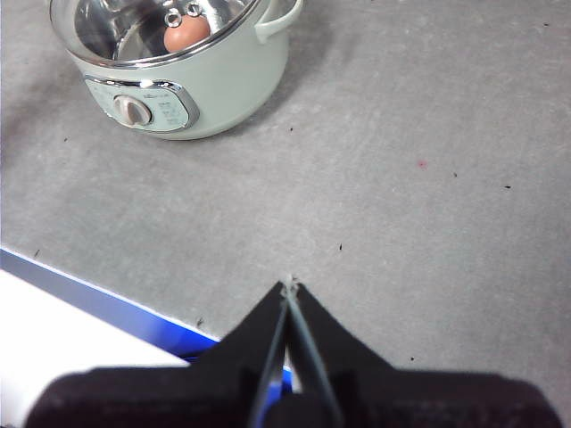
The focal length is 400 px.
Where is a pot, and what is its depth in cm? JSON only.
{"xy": [179, 85], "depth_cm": 39.8}
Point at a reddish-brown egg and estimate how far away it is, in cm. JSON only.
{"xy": [186, 34], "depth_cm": 46.6}
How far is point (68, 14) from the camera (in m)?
0.432
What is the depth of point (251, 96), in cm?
45.8
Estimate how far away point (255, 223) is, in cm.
44.0
